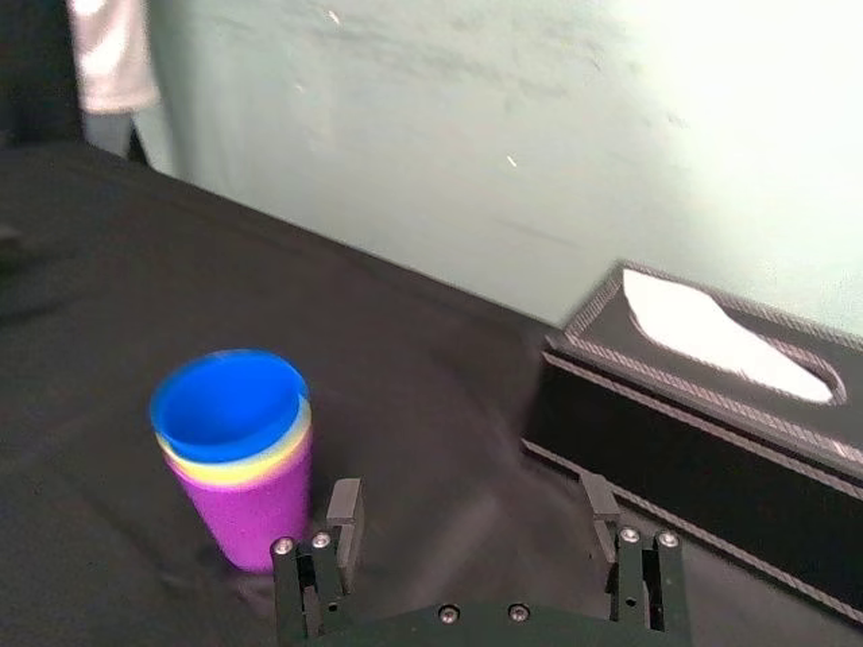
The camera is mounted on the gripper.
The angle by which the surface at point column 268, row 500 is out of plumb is 6°.
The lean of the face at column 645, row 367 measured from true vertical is 89°.
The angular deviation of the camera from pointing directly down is 54°.
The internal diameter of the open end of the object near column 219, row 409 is 56 millimetres.
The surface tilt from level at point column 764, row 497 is 89°.
